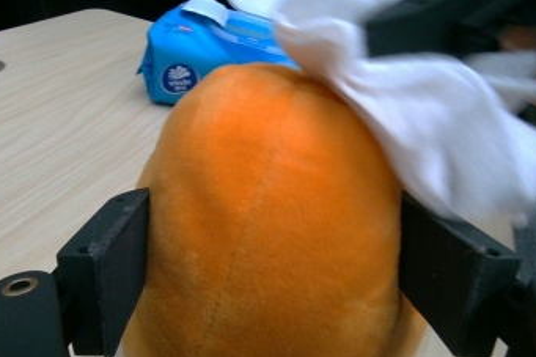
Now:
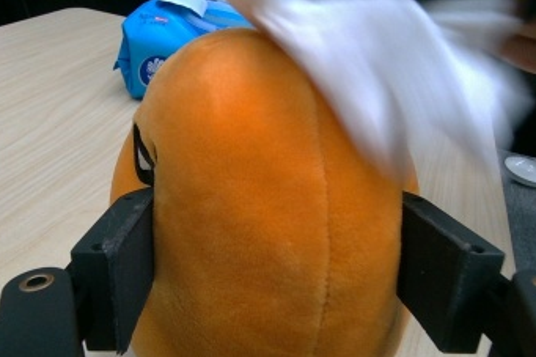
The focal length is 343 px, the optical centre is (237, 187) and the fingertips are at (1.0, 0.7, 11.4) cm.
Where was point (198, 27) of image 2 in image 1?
[221, 38]
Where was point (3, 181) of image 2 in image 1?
[31, 180]
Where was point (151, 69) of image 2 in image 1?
[173, 76]
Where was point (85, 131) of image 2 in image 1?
[109, 132]
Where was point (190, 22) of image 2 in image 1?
[213, 32]
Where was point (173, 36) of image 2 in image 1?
[196, 46]
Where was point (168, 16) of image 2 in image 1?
[192, 25]
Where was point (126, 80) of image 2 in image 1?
[148, 86]
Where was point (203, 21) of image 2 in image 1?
[225, 31]
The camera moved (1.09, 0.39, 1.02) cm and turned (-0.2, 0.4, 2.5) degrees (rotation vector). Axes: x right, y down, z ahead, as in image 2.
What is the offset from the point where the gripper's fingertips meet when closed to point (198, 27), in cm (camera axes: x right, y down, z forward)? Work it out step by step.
In image 1: (221, 38)
Lens distortion: small
Corrected for the turn = (221, 38) rotated by (0.2, -0.4, -2.5) degrees = (212, 37)
Parallax in x = 212 - 198 = 14 px
Pixels from centre = 212 - 237 = -25 px
Depth = (focal length * move right - pixels from centre * move ahead) / parallax = (343 * 1.09 - (-25) * 1.02) / 14 = (373.87 - (-25.5)) / 14 = 399.37 / 14 = 28.5 cm
Right of the camera = (x - centre x) * depth / focal length = (198 - 237) * 28.5 / 343 = -3.2 cm
Down from the camera = (y - centre y) * depth / focal length = (27 - 187) * 28.5 / 343 = -13.3 cm
From the fingertips = (right, down, depth) - fingertips = (-3.2, -13.3, 28.5) - (1.0, 0.7, 11.4) = (-4.2, -14.0, 17.1) cm
Is that point where the fingertips would close? no
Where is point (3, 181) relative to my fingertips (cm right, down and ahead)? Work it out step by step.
In image 1: (31, 180)
Lens distortion: small
Corrected for the turn = (31, 180) rotated by (0.2, -0.4, -2.5) degrees = (28, 188)
Parallax in x = 28 - 3 = 25 px
Pixels from centre = 28 - 237 = -209 px
Depth = (focal length * move right - pixels from centre * move ahead) / parallax = (343 * 1.09 - (-209) * 1.02) / 25 = (373.87 - (-213.18)) / 25 = 587.05 / 25 = 23.5 cm
Right of the camera ~ -16.2 cm
Down from the camera ~ -0.4 cm
From the fingertips = (right, down, depth) - fingertips = (-16.2, -0.4, 23.5) - (1.0, 0.7, 11.4) = (-17.2, -1.1, 12.1) cm
Is that point where the fingertips would close? no
